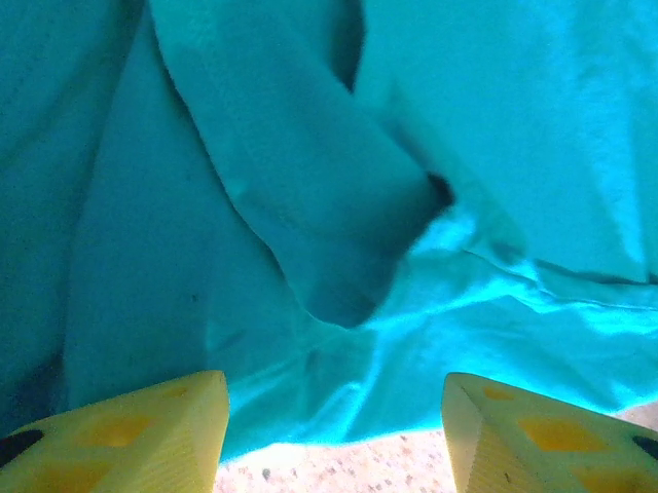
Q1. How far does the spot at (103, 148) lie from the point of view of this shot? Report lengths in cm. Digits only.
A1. 9.8

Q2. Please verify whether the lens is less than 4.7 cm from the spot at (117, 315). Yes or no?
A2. No

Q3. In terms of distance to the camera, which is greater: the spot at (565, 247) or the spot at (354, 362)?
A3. spot at (565, 247)

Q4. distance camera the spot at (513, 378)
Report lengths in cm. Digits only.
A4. 18.7

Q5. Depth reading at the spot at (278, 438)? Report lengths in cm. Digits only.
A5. 12.4

